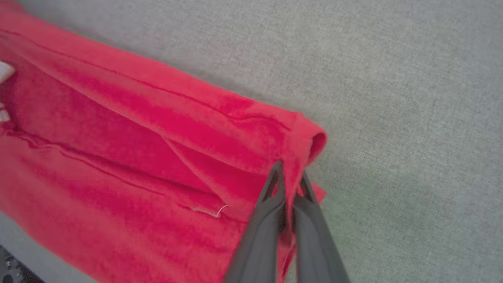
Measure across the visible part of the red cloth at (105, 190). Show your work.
Physical span ~ 16.1 cm
Edge pixels: (73, 265), (160, 63)
Apparent span = sqrt((160 - 73)**2 + (265 - 63)**2) = 220 px
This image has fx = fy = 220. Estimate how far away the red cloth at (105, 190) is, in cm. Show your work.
Distance = focal length * physical span / apparent span = 220 * 16.1 / 220 = 16.1 cm
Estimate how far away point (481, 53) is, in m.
0.19
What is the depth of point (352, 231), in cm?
15.7
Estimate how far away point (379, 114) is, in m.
0.17
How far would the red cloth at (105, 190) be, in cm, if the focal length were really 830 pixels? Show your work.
Distance = focal length * physical span / apparent span = 830 * 16.1 / 220 = 60.7 cm
